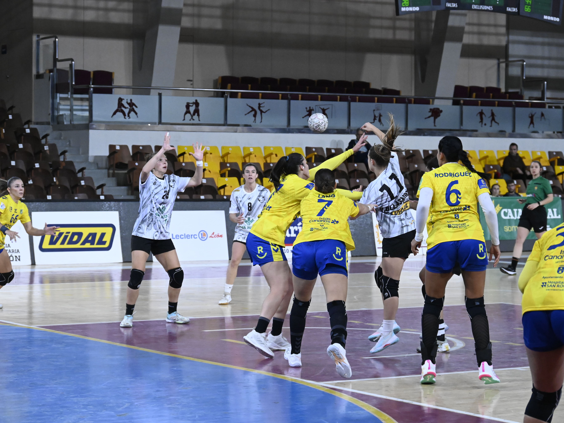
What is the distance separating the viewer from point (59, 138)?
75.1 ft

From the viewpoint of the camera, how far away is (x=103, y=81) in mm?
25495

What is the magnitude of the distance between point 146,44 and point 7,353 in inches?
792

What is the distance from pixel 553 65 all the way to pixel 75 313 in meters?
29.6

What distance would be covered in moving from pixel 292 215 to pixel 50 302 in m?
5.51

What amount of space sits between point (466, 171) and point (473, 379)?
180cm

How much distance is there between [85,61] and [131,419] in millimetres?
23315

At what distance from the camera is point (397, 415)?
5377 millimetres

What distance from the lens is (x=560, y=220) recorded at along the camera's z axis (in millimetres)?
21641

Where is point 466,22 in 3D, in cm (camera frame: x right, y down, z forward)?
(797, -817, 3278)

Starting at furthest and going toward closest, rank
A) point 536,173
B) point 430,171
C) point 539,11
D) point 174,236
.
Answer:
1. point 539,11
2. point 174,236
3. point 536,173
4. point 430,171

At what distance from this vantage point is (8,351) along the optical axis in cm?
773

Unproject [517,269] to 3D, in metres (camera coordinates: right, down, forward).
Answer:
(5.32, 1.30, 17.16)

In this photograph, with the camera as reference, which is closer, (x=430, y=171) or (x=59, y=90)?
(x=430, y=171)

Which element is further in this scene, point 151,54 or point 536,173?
point 151,54

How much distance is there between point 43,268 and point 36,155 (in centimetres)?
585

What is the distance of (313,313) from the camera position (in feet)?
34.5

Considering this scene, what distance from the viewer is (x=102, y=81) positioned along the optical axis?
25.5 m

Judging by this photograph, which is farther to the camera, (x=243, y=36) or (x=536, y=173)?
(x=243, y=36)

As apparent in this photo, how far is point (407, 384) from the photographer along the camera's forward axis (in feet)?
21.0

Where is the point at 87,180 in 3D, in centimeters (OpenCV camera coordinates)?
(-509, -80, 2000)

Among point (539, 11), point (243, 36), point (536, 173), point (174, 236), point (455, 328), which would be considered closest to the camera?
point (455, 328)

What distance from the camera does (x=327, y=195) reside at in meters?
6.84
